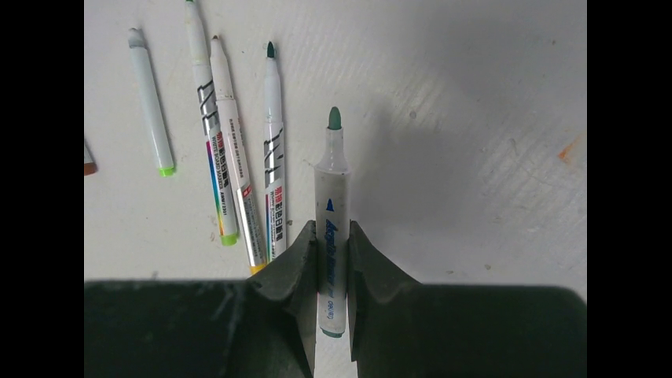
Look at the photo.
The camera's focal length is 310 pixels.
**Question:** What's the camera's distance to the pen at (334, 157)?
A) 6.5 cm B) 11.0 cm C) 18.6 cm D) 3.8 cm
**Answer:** B

